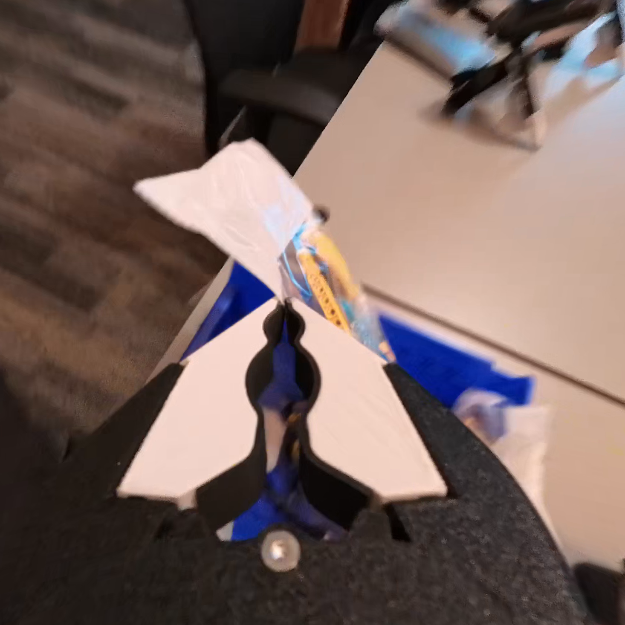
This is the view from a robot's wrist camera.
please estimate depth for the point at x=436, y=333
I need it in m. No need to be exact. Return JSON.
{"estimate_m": 0.44}

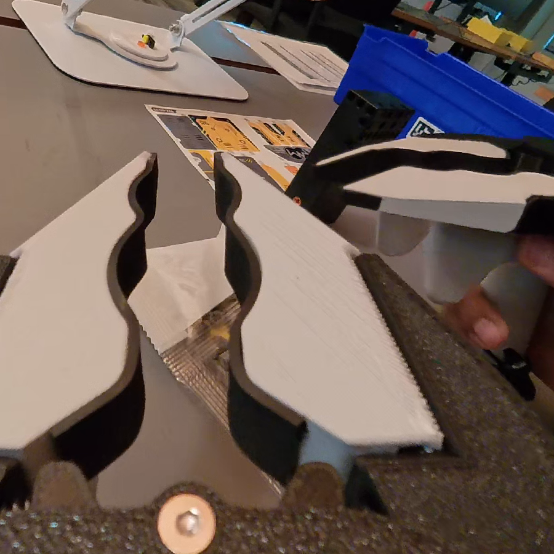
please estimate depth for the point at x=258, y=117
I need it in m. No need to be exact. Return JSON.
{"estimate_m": 0.51}

